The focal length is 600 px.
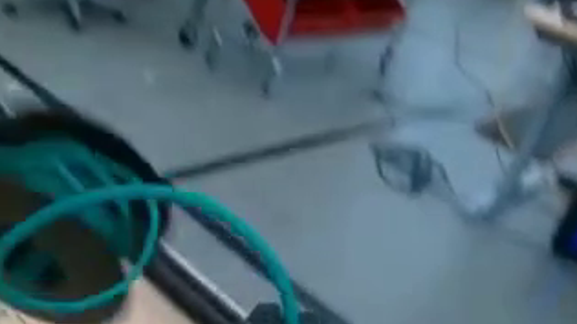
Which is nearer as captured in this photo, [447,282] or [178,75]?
[447,282]

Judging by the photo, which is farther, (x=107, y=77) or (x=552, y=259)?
(x=107, y=77)

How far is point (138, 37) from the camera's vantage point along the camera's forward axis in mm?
3467

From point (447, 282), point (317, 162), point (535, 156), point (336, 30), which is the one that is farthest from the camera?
point (336, 30)

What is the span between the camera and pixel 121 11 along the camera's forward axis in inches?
150.57

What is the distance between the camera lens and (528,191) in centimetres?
276.7

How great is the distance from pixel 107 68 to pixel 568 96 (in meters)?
2.049

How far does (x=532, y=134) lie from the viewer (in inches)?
102.29

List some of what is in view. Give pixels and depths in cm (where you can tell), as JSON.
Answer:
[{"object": "teal cord", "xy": [218, 209]}, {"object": "spool", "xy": [57, 238], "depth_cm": 15.8}]

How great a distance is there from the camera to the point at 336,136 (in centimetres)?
283.7

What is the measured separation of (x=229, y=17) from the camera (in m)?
3.454

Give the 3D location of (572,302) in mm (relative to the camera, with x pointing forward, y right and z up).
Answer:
(2019, 942, -475)

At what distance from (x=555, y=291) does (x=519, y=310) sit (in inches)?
9.25

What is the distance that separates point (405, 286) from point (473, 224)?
608 mm

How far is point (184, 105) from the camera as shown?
2.758 metres

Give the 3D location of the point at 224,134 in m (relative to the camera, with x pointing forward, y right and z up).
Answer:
(2.575, -0.283, 0.113)

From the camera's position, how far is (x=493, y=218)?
2448 millimetres

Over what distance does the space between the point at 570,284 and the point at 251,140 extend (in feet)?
4.392
